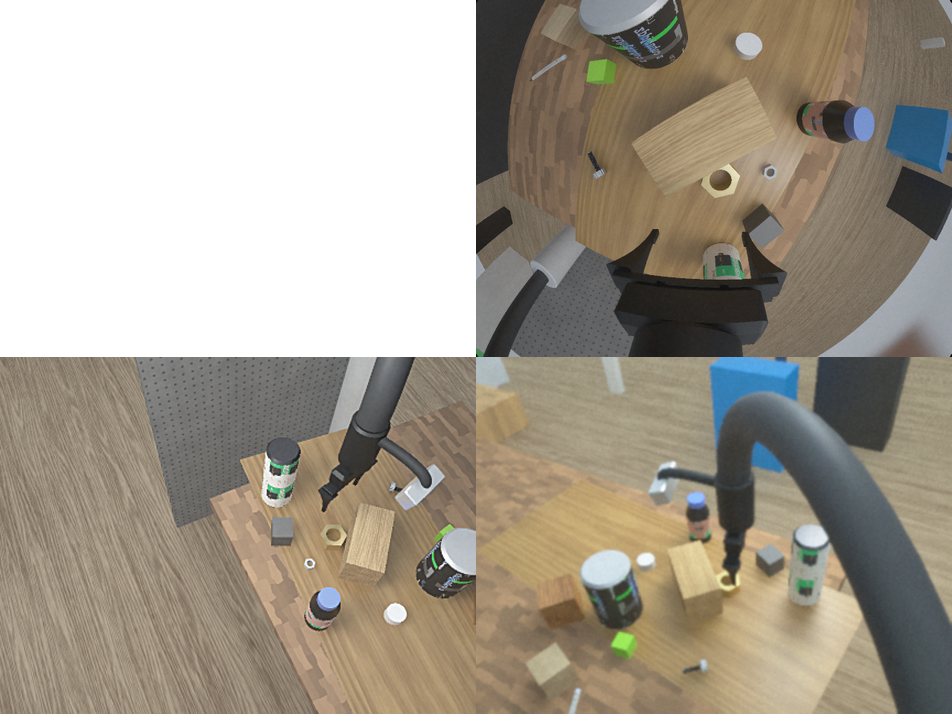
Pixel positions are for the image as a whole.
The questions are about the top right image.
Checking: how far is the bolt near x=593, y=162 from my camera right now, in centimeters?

The camera is 19.6 cm from the bolt near x=593, y=162.

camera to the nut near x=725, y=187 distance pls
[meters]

About 0.214 m from the camera.

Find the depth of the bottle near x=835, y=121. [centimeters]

The bottle near x=835, y=121 sits about 13.5 cm away.

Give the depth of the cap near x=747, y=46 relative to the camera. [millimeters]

It's about 160 mm away.

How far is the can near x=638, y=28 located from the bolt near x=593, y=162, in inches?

Around 6.7 in, point to point.

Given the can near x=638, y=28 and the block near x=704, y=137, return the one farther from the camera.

The block lies farther out.

